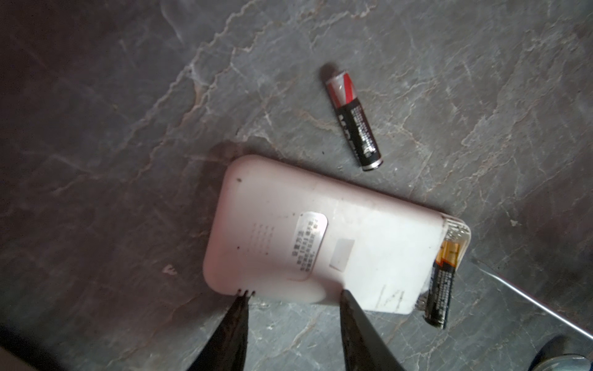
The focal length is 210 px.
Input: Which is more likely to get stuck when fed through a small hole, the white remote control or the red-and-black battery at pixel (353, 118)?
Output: the white remote control
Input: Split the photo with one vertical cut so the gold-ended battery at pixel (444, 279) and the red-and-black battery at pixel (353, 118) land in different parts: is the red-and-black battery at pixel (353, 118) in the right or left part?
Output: left
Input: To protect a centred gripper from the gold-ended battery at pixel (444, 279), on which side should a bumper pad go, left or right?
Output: right
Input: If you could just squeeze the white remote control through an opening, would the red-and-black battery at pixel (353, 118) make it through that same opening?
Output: yes
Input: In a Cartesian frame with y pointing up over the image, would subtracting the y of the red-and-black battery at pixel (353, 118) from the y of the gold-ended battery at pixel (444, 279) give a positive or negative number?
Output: negative
